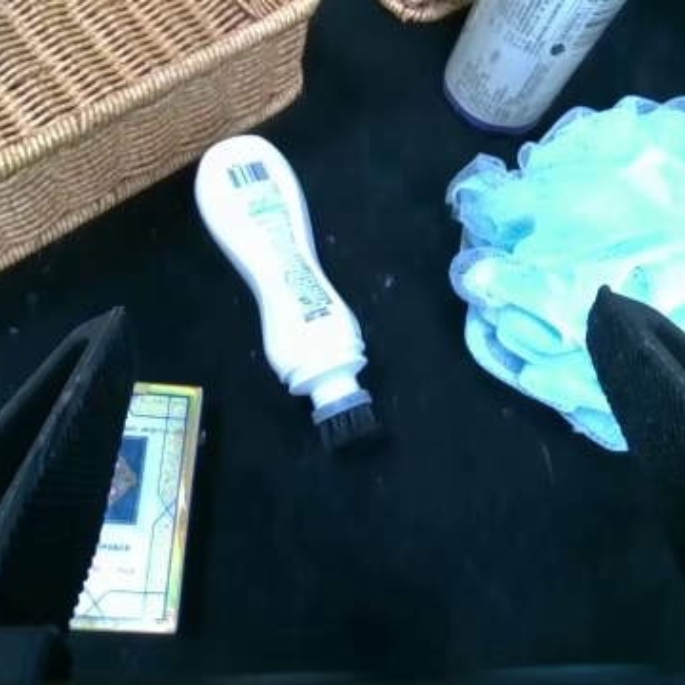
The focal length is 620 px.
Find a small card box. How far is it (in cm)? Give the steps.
Pixel: (137, 505)
Endpoints: (125, 633), (156, 385)
Size in the image = √((156 - 125)² + (633 - 385)²) = 250 px
Real size ≈ 9.5 cm
Distance = focal length × real size / size in the image = 620 × 9.5 / 250 = 23.6 cm
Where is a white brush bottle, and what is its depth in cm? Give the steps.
Pixel: (282, 276)
Endpoints: (223, 140), (347, 410)
Size in the image = √((347 - 223)² + (410 - 140)²) = 297 px
Real size ≈ 13.6 cm
Distance = focal length × real size / size in the image = 620 × 13.6 / 297 = 28.4 cm
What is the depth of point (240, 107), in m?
0.31
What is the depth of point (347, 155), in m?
0.33
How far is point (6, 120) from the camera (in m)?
0.30
